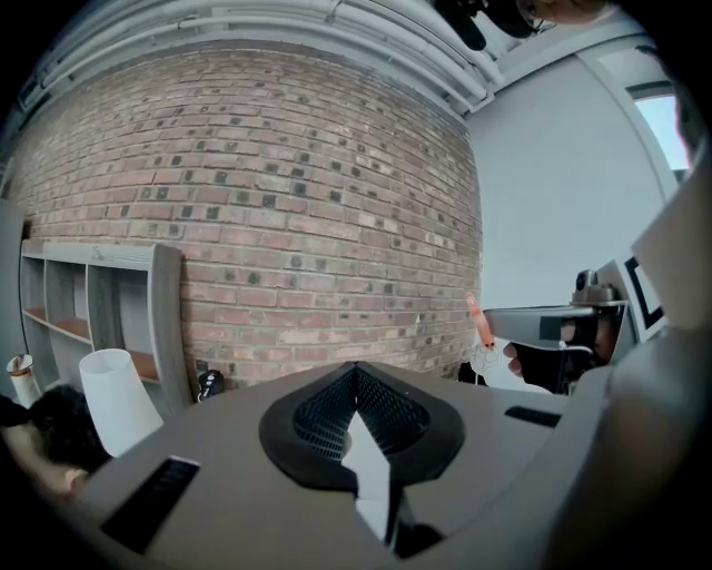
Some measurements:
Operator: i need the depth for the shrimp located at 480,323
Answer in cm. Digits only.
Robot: 12.3
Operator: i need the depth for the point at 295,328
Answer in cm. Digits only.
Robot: 48.8
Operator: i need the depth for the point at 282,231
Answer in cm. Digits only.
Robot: 46.1
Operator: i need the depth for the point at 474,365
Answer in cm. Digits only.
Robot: 48.6
